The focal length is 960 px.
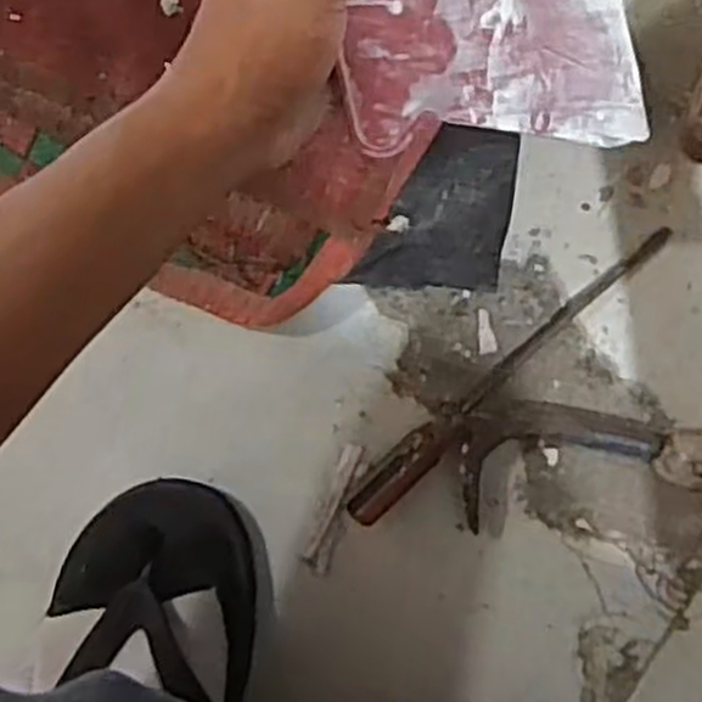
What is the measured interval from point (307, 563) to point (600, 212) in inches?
9.70

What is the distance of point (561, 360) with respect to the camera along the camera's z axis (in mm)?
518

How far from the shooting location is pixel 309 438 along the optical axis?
1.767ft

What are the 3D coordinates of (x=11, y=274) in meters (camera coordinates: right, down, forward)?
(-0.114, -0.027, 0.321)

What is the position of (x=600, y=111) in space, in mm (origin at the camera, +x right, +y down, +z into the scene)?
(105, -102, 393)

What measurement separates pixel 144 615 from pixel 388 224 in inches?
9.22

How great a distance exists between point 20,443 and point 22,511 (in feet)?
0.121

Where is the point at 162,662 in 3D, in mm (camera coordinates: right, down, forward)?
(-94, 150, 509)

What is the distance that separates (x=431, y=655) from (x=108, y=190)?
32.4 centimetres

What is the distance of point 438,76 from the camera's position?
1.266ft

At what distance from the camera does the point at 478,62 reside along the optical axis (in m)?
0.384

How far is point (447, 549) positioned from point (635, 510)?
0.331 ft

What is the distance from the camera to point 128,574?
1.738ft

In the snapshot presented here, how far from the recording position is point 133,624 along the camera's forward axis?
513 millimetres

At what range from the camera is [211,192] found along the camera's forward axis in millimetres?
367

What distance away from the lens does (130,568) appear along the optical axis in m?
0.530

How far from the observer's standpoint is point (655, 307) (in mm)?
512

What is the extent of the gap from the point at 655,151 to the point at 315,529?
274 millimetres
